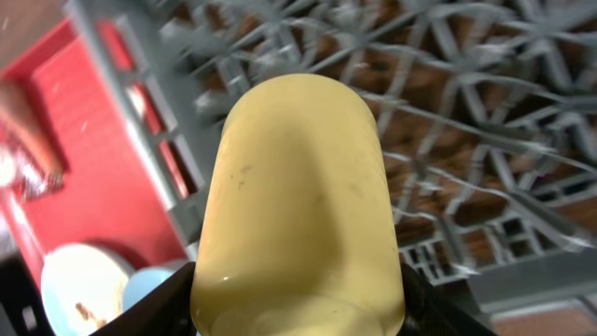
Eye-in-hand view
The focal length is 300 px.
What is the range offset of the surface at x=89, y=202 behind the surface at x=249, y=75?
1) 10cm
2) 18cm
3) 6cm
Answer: 1)
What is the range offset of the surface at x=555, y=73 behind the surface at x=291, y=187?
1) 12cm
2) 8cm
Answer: 1)
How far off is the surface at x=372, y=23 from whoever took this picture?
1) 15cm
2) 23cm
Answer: 2)
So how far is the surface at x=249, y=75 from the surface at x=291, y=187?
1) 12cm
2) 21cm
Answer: 2)
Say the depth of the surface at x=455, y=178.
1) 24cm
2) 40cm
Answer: 1)
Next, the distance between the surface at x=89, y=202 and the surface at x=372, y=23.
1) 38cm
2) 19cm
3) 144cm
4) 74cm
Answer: 1)
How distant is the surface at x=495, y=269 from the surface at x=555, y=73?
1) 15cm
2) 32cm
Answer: 1)
